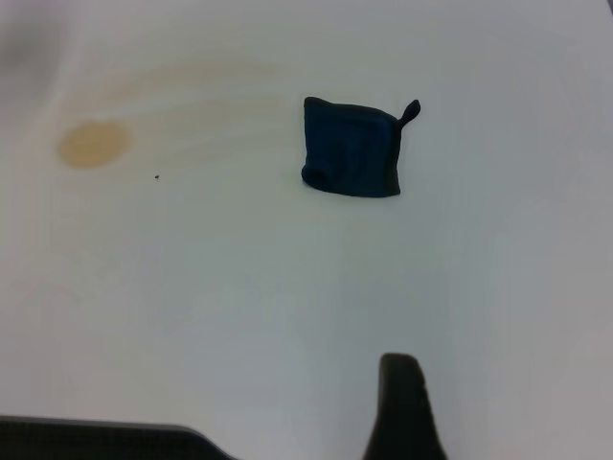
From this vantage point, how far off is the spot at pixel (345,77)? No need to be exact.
approximately 67 cm
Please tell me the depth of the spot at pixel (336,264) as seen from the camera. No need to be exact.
approximately 54 cm
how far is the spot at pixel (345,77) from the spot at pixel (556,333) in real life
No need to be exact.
approximately 36 cm
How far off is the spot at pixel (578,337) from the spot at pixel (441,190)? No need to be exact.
approximately 18 cm
